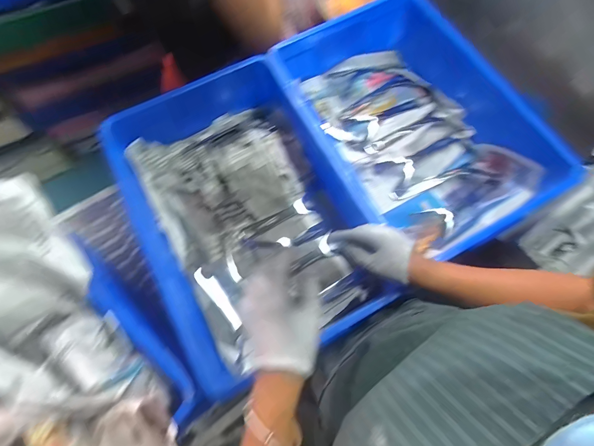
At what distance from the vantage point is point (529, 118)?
55.5cm

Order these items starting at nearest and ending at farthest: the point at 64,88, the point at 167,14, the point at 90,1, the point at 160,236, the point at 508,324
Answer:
the point at 508,324, the point at 160,236, the point at 167,14, the point at 90,1, the point at 64,88

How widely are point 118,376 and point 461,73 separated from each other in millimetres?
797

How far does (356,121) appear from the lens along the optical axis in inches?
28.91

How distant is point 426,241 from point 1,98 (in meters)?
1.492

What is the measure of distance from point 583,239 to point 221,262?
0.704m

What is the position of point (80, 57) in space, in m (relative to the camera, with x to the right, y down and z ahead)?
(-0.805, -0.615, 1.210)

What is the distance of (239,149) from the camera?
0.660 meters

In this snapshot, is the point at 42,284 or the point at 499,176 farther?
the point at 499,176

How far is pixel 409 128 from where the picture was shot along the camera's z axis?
773mm

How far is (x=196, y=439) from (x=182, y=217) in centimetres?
49.4

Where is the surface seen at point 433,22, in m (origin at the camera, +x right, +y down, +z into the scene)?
(0.277, -0.404, 0.658)

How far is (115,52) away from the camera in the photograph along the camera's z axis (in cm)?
124.1

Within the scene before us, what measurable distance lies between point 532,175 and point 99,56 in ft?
4.741

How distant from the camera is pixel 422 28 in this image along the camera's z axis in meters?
0.688

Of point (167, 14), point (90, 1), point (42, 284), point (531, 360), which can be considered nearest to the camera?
point (531, 360)

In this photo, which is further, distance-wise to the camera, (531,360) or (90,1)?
(90,1)

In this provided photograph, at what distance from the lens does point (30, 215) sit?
48.9 cm

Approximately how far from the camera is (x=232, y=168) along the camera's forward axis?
2.147 ft

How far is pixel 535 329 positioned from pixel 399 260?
21.4 cm

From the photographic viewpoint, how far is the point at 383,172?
700 mm

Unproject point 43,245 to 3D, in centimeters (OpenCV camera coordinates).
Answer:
(-38.3, 3.4, 49.1)
